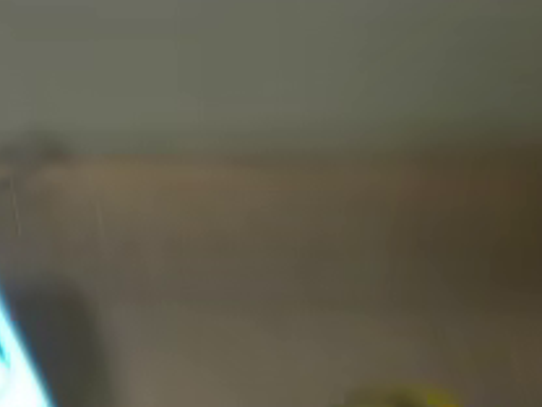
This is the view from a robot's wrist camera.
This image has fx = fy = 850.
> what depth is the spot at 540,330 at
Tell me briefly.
In camera coordinates, the spot at 540,330 has a depth of 52.4 cm.
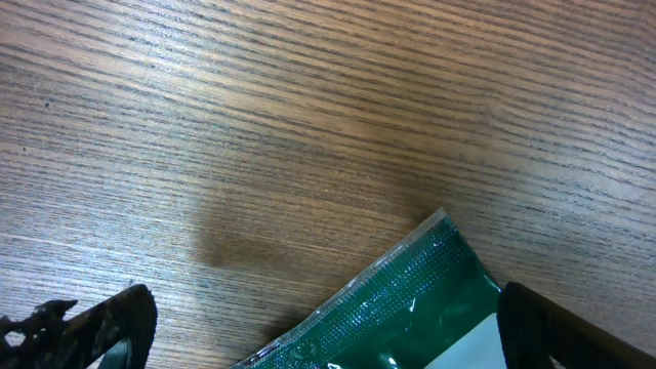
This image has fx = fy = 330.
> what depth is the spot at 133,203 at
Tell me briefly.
In camera coordinates, the spot at 133,203 has a depth of 11.2 cm.
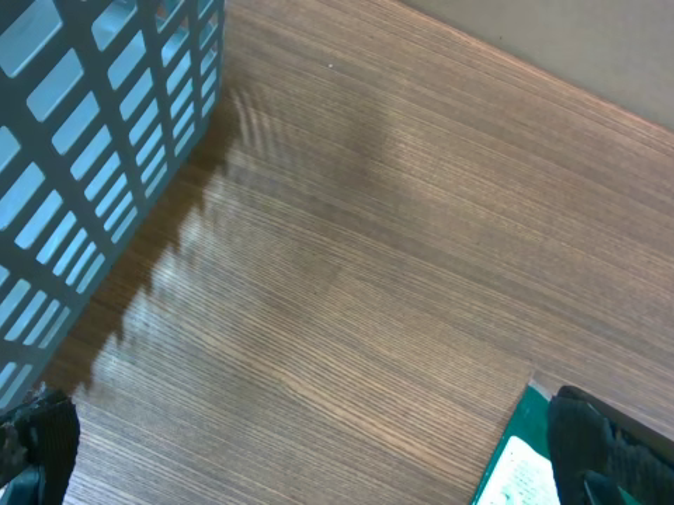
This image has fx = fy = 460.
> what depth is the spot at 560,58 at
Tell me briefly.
In camera coordinates, the spot at 560,58 has a depth of 44.2 cm.
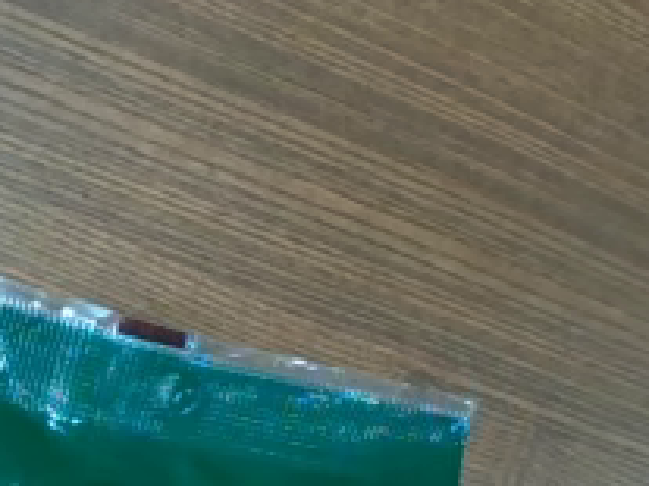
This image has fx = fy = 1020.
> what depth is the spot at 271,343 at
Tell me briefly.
In camera coordinates, the spot at 271,343 has a depth of 23.7 cm.
